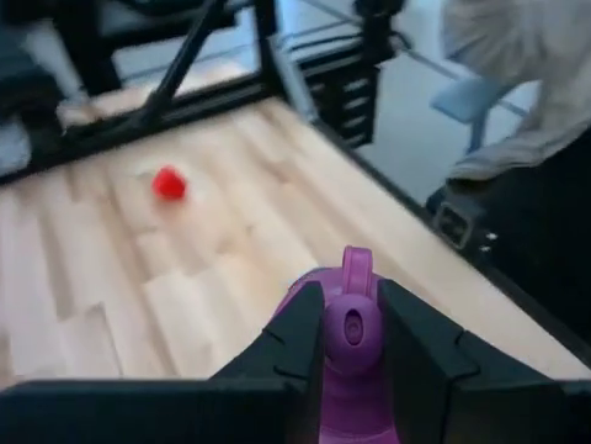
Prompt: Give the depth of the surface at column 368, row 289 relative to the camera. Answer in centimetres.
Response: About 10.4 cm.

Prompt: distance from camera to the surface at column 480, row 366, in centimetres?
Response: About 6.0 cm.

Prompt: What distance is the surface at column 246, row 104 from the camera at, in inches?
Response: About 27.7 in.

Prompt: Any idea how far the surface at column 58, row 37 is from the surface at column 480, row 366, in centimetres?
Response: About 99.1 cm.

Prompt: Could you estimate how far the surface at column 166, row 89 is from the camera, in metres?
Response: About 0.617 m.

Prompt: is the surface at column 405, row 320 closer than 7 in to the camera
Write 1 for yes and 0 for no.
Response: 1

